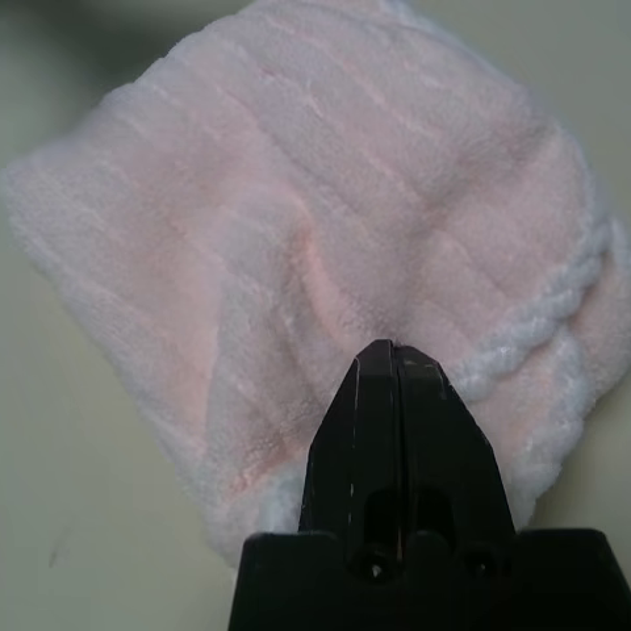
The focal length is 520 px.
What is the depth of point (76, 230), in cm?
13.1
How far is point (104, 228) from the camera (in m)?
0.13
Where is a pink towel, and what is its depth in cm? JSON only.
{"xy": [318, 183], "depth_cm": 13.0}
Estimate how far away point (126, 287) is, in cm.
12.8
